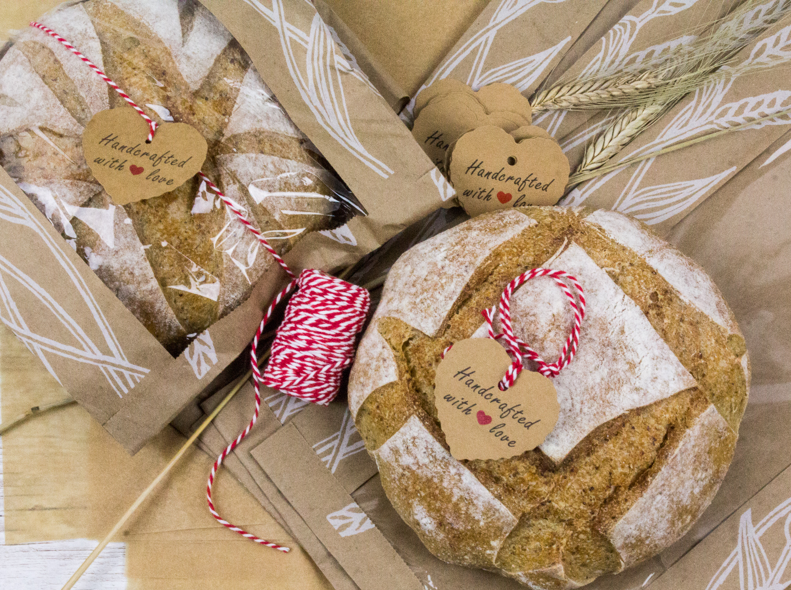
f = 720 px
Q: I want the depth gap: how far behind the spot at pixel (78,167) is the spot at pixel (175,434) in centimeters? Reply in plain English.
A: The distance from the camera to the spot at pixel (175,434) exceeds that to the spot at pixel (78,167) by 8.7cm.
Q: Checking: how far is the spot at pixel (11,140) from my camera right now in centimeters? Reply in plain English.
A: As far as I can tell, the spot at pixel (11,140) is 39.0cm from the camera.
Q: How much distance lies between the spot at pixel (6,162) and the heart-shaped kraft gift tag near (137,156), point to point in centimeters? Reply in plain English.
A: In the real scene, the spot at pixel (6,162) and the heart-shaped kraft gift tag near (137,156) are separated by 7.6cm, point to point.
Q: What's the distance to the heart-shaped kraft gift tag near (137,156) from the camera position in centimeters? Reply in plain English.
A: The depth at the heart-shaped kraft gift tag near (137,156) is 38.0cm.
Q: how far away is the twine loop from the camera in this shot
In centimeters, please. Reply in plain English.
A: Measured from the camera, the twine loop is 35.5cm away.
